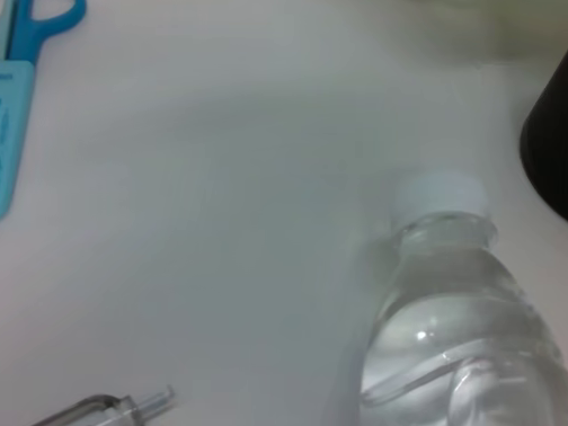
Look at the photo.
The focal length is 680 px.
- What's the z-distance of the spot at (277, 178) from the camera?
- 25.9cm
- Which sits closer to the camera, the spot at (225, 263) or the spot at (373, 80), in this frame?
- the spot at (225, 263)
- is the spot at (77, 416) more distant from the lens than the spot at (220, 225)
(Y/N)
- N
- I'd like the distance from the camera to the spot at (78, 154).
- 25.7cm
- distance from camera to the spot at (309, 316)?
- 23.1cm
